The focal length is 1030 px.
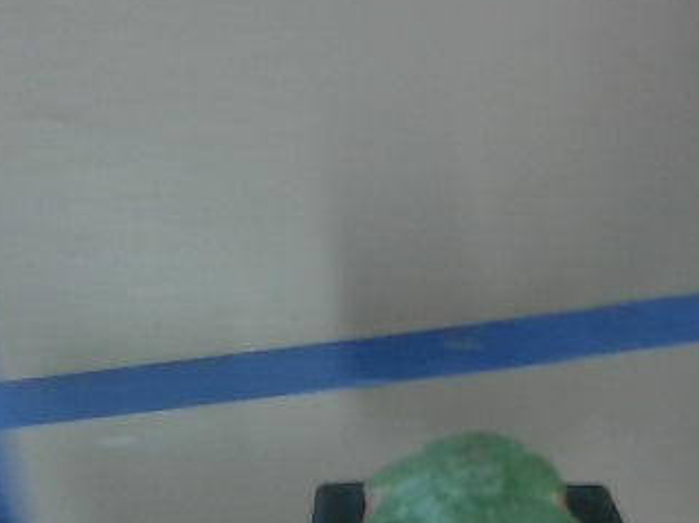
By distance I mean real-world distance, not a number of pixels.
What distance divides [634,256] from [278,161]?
7.2 cm

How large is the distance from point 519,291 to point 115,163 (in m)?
0.082

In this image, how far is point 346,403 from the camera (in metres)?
0.206

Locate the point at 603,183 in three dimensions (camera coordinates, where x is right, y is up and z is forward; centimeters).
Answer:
(4.9, 1.5, 19.7)

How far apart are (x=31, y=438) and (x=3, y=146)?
0.193 ft

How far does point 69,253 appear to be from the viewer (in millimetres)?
205

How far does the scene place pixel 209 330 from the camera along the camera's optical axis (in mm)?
206

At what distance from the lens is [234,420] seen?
0.208 meters

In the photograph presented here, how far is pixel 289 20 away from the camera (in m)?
0.196

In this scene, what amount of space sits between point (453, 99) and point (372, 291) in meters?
0.040

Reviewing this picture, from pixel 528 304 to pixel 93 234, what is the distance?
0.087 metres

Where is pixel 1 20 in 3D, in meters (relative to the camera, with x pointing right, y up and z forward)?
(-0.066, 0.045, 0.199)

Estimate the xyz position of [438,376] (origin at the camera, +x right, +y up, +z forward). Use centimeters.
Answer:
(1.8, -2.3, 20.4)

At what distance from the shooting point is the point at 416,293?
0.663ft

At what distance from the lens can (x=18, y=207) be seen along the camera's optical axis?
0.670 ft

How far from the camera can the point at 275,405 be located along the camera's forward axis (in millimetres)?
207

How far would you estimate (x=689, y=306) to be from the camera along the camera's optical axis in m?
0.199
